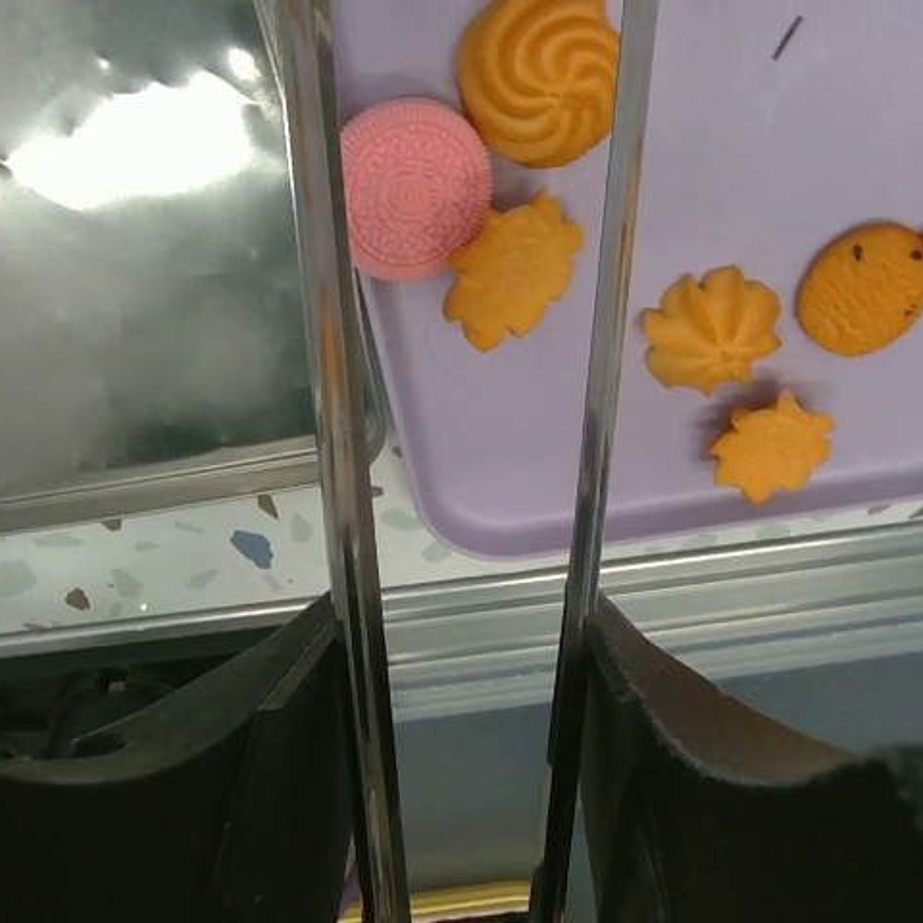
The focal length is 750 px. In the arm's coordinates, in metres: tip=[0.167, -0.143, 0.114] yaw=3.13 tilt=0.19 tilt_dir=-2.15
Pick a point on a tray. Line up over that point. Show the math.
Tray: pixel (879, 116)
Where the gripper would land: (445, 337)
Offset right in the image ≈ 0.117 m
Offset up in the image ≈ 0.061 m
Image right, in the arm's axes = (cos(yaw), sin(yaw)) = (cos(3.13), sin(3.13)) = (-1.000, 0.012)
Image up, in the arm's axes = (-sin(yaw), cos(yaw)) = (-0.012, -1.000)
Move = offset right · image right + offset up · image up = 0.117 · (-1.000, 0.012) + 0.061 · (-0.012, -1.000) = (-0.118, -0.060) m
Target = tip + move = (0.167, -0.143) + (-0.118, -0.060) = (0.049, -0.203) m
Distance to move = √((-0.118)² + (-0.060)²) = 0.132 m
Lined up already (within 0.02 m)? 0.132 ≥ 0.02, so no
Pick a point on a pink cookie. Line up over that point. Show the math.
Pink cookie: pixel (418, 181)
Where the gripper would land: (445, 337)
Offset right in the image ≈ -0.006 m
Offset up in the image ≈ 0.051 m
Image right, in the arm's axes = (cos(yaw), sin(yaw)) = (cos(3.13), sin(3.13)) = (-1.000, 0.012)
Image up, in the arm's axes = (-sin(yaw), cos(yaw)) = (-0.012, -1.000)
Move = offset right · image right + offset up · image up = -0.006 · (-1.000, 0.012) + 0.051 · (-0.012, -1.000) = (0.005, -0.051) m
Target = tip + move = (0.167, -0.143) + (0.005, -0.051) = (0.172, -0.194) m
Distance to move = √(0.005² + (-0.051)²) = 0.051 m
Lined up already (within 0.02 m)? 0.051 ≥ 0.02, so no
